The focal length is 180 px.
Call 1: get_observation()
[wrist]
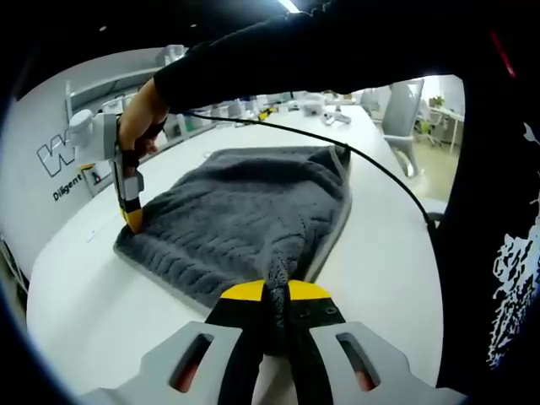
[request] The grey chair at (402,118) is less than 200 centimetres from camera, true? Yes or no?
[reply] yes
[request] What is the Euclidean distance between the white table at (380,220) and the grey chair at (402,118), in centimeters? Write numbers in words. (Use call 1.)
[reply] ninety centimetres
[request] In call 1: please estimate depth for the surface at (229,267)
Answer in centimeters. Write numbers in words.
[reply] fourteen centimetres
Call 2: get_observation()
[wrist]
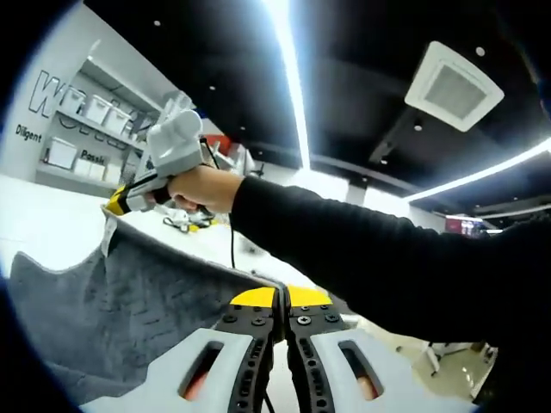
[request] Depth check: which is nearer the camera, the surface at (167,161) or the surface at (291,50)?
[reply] the surface at (167,161)
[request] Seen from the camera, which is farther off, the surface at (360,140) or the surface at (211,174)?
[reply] the surface at (360,140)
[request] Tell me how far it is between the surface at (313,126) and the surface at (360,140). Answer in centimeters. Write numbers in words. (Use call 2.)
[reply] one hundred one centimetres
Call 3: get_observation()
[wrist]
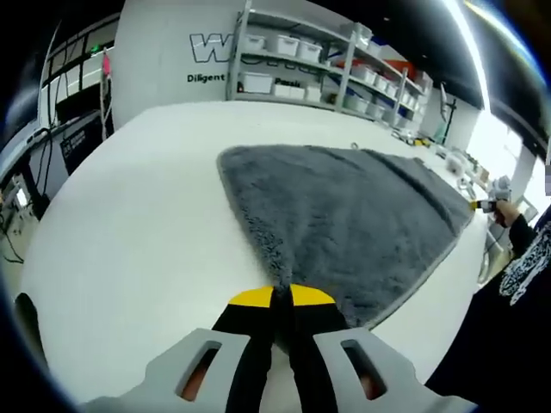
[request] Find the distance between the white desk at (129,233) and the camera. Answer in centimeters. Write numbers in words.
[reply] thirteen centimetres
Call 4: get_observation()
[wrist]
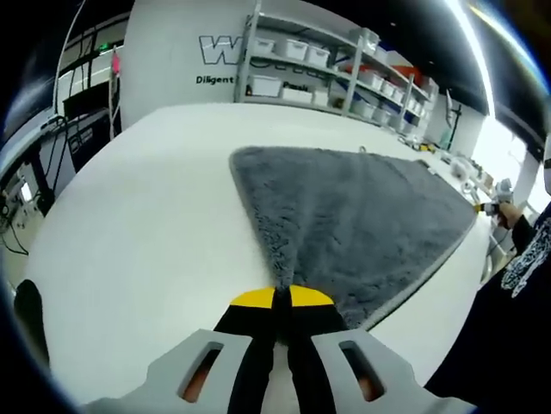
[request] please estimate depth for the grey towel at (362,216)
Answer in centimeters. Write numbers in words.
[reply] twenty-one centimetres
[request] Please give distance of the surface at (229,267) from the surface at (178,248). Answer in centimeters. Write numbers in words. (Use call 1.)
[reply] seven centimetres
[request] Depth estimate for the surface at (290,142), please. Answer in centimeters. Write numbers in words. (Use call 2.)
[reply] four hundred twenty-three centimetres
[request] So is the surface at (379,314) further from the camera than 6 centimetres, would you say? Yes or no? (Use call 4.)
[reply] yes
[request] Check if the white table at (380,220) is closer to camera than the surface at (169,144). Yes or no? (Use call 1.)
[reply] yes
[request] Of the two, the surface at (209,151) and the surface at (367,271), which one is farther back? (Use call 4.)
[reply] the surface at (209,151)
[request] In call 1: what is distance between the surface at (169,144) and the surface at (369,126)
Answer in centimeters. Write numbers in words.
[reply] two hundred forty-three centimetres
